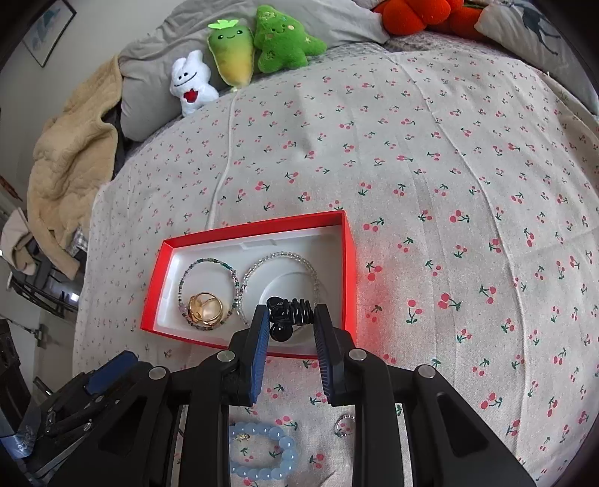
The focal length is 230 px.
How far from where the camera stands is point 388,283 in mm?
164

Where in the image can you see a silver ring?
[341, 427]

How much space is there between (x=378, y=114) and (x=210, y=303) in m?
0.291

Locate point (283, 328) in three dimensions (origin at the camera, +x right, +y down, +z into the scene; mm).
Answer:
(-5, 41, 121)

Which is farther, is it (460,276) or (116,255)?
(116,255)

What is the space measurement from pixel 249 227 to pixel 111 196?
58.4 centimetres

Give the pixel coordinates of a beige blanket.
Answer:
(71, 168)

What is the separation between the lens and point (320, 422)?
0.134m

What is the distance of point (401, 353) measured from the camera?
135 millimetres

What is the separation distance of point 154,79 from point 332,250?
2.507 ft

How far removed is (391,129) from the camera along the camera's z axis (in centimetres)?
23.2

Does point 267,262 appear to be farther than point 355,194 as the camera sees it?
No

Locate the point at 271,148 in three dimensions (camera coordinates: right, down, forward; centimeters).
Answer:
(-3.0, -14.0, 28.7)

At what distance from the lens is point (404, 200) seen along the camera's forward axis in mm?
184

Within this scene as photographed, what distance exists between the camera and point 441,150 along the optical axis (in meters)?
0.194

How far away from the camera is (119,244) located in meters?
0.370

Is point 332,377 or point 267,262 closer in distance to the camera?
point 332,377

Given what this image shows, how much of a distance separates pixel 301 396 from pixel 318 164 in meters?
0.222

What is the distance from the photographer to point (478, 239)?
0.469 feet
